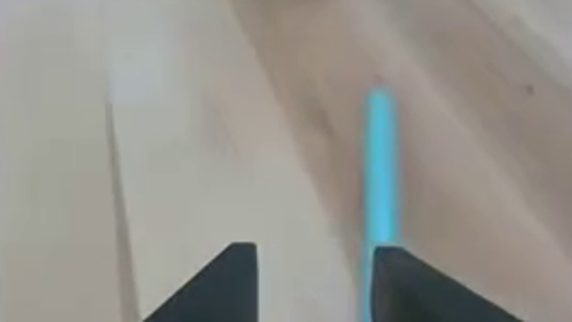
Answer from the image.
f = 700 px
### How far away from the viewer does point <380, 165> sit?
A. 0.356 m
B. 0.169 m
B.

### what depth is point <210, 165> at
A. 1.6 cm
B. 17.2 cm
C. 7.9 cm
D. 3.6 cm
B.

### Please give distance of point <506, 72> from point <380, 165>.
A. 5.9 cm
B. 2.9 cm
A.

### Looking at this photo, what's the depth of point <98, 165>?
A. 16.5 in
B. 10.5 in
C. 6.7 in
C.

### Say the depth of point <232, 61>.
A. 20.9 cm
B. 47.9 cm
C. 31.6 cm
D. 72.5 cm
A.

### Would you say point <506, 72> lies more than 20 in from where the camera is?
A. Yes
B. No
B.

